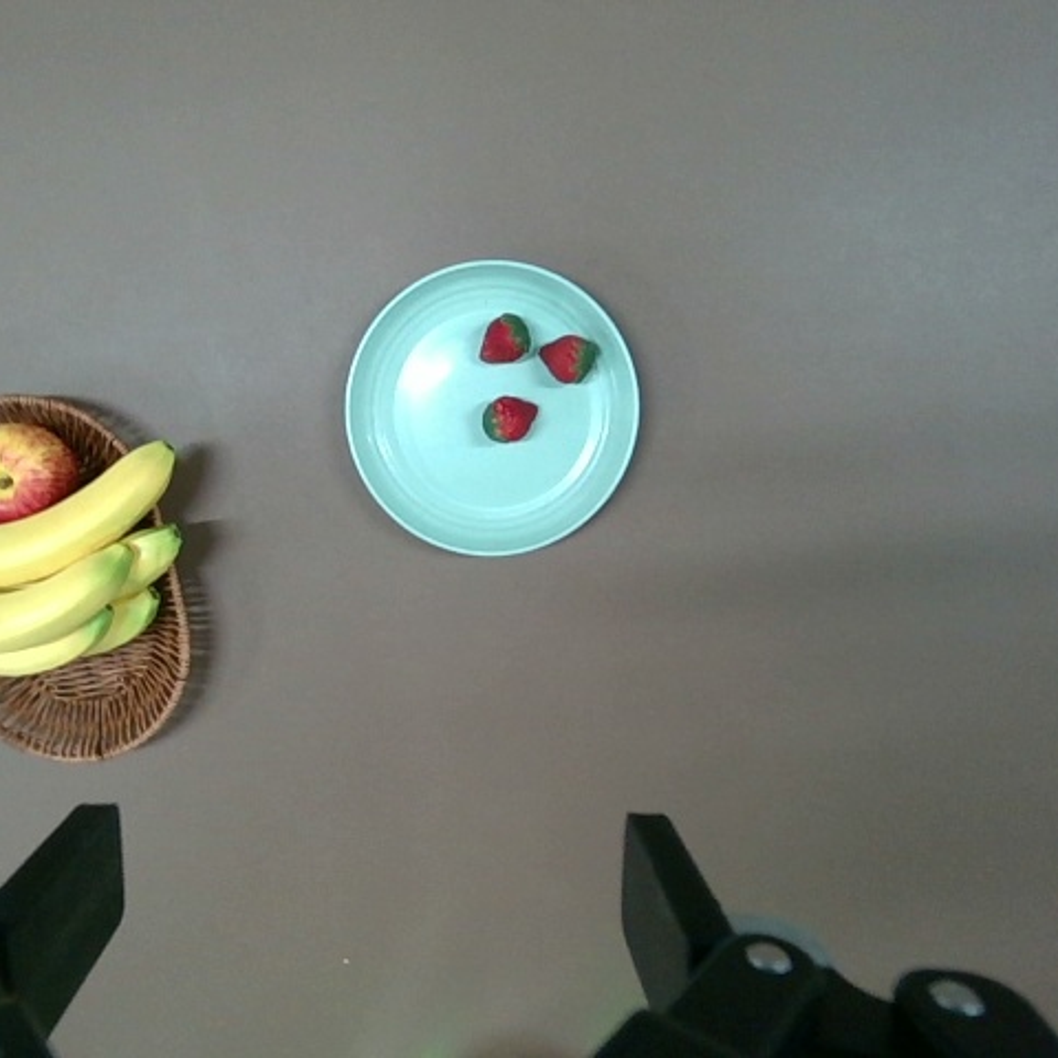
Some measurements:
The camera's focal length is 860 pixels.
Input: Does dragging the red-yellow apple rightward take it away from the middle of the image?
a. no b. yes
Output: a
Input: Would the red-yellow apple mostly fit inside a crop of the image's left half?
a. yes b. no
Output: a
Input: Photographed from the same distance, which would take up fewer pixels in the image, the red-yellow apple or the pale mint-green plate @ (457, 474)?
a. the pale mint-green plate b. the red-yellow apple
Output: b
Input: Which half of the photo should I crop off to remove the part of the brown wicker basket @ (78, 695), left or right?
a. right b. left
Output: b
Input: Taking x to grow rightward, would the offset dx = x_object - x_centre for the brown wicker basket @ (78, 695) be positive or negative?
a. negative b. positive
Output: a
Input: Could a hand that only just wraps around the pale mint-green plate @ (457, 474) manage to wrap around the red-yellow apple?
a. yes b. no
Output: a
